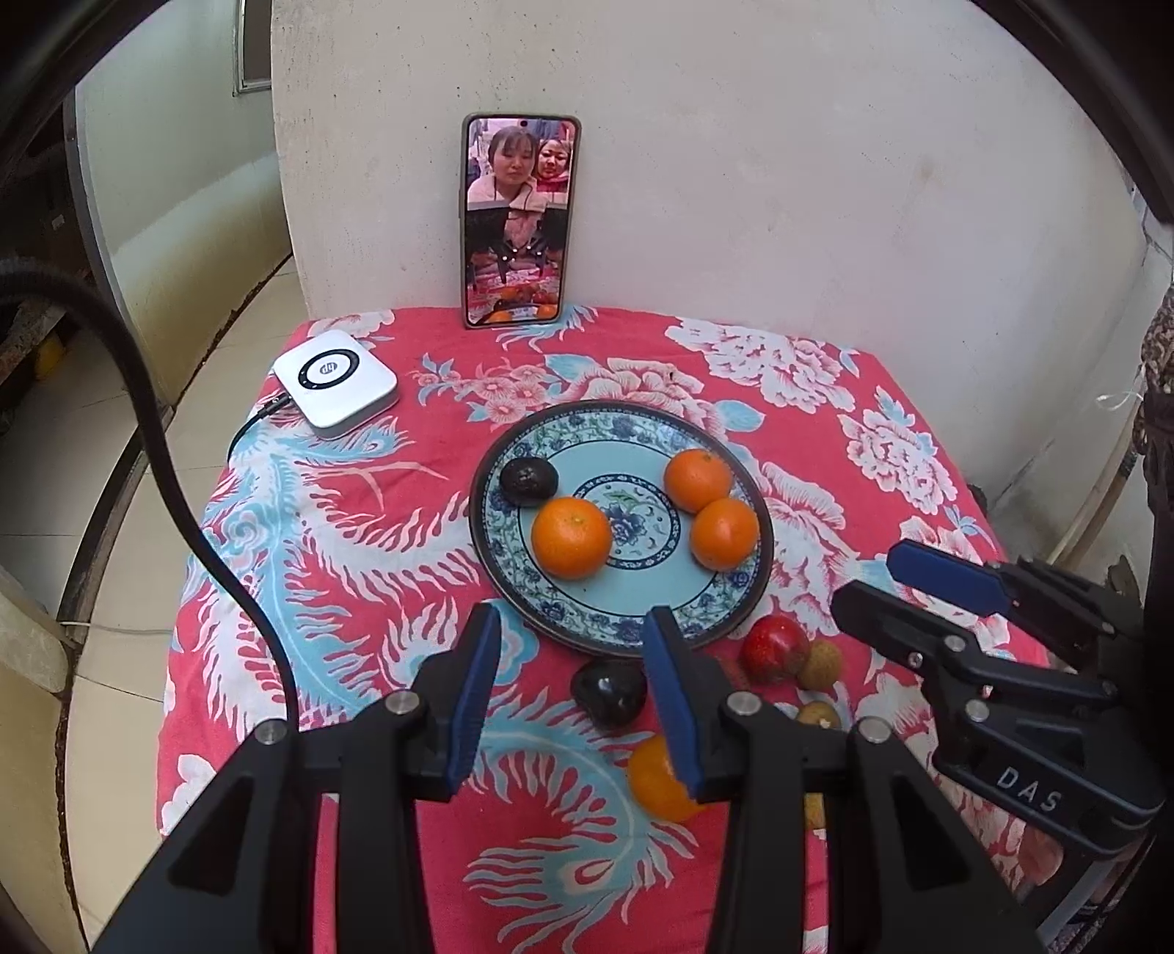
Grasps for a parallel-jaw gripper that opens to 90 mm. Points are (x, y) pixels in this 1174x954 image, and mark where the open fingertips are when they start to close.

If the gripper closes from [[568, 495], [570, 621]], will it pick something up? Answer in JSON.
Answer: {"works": true}

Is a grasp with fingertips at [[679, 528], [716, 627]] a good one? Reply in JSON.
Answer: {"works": false, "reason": "misses"}

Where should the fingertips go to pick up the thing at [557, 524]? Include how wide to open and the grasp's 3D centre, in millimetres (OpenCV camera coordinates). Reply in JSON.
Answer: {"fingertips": [[508, 540], [628, 567]], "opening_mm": 55, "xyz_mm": [0, 23, 198]}

